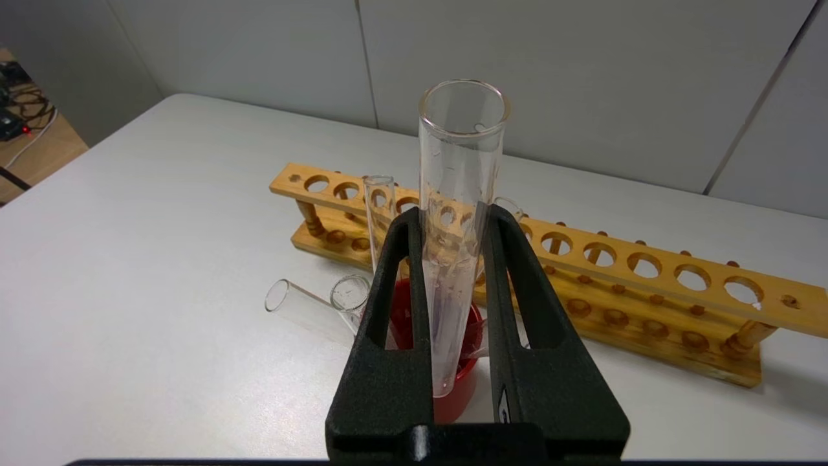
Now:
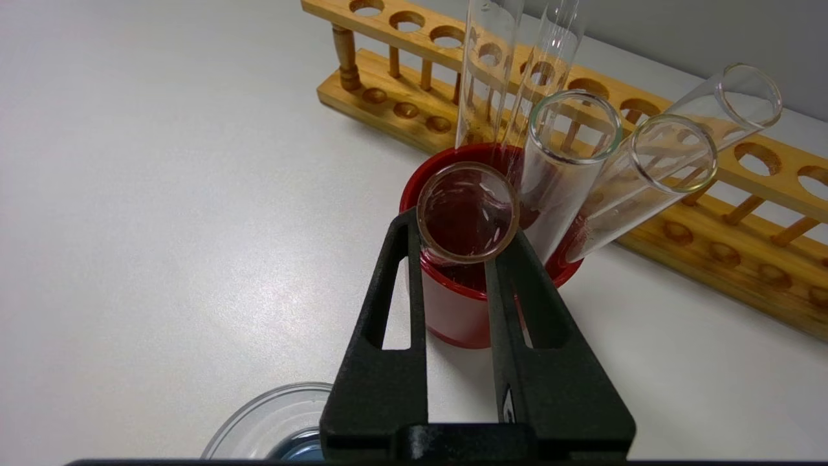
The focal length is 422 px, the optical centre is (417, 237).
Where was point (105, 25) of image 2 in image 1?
[121, 212]
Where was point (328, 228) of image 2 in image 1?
[311, 350]
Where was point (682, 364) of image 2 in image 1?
hidden
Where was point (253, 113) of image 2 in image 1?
[244, 265]
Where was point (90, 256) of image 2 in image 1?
[127, 407]
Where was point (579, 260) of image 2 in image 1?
[475, 357]
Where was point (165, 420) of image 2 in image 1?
out of view
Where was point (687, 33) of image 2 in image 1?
[569, 144]
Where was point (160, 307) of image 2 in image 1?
[186, 440]
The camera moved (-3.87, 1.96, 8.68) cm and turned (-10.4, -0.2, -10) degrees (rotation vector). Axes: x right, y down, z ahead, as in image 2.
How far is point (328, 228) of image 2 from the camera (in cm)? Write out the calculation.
In image 1: (311, 350)
Lens distortion: small
With the camera's turn undone = (311, 350) rotated by (10.4, 0.2, 10) degrees = (304, 252)
Parallax in x = 304 - 328 = -24 px
Pixels from centre = 304 - 417 = -113 px
Depth = (focal length * move right - pixels from centre * move ahead) / parallax = (422 * (-3.87) - (-113) * 8.68) / (-24) = (-1633.14 - (-980.84)) / (-24) = -652.3 / (-24) = 27.2 cm
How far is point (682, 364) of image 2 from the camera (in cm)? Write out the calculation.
In image 1: hidden, so can't triangulate
Depth ~ 23.9 cm
